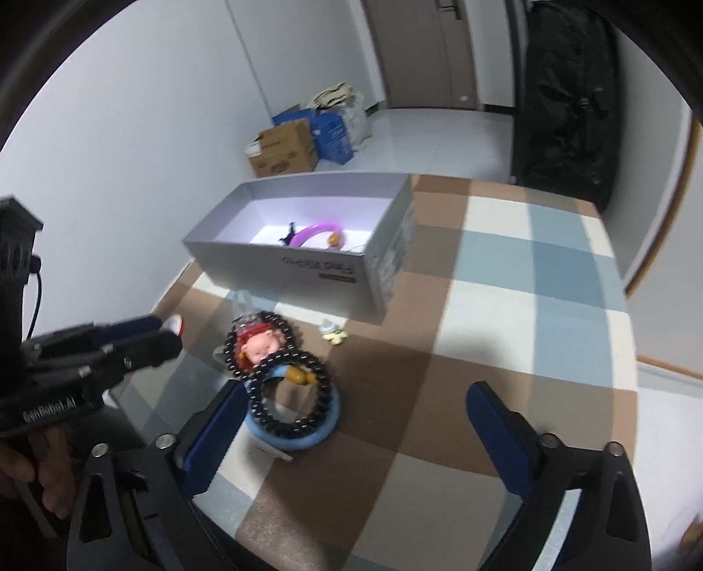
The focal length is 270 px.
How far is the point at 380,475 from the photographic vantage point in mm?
120

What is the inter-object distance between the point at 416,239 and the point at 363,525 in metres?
0.212

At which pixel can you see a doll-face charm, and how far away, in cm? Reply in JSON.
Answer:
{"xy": [259, 345], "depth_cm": 16.1}

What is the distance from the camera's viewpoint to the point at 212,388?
0.173 metres

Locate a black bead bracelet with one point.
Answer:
(290, 391)

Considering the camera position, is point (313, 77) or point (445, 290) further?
point (313, 77)

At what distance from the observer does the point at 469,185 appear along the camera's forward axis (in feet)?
0.866

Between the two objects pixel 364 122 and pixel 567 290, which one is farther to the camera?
pixel 364 122

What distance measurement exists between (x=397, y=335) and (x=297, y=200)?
163mm

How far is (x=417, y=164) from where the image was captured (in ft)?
3.847

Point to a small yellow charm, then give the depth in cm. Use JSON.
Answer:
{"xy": [335, 334], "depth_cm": 17.4}

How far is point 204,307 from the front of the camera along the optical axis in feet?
0.756

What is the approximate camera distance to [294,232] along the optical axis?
0.243 m

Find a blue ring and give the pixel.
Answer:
(325, 426)

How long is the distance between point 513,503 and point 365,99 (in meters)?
2.520

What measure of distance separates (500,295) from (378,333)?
0.089m

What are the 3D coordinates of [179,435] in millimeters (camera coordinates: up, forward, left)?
(-42, 66, 58)

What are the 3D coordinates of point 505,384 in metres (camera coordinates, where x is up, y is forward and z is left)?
(-0.045, 0.133, -0.084)

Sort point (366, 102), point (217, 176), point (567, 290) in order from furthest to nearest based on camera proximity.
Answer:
point (366, 102)
point (217, 176)
point (567, 290)

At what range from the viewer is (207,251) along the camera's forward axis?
0.633 ft

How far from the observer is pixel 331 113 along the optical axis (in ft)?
3.828
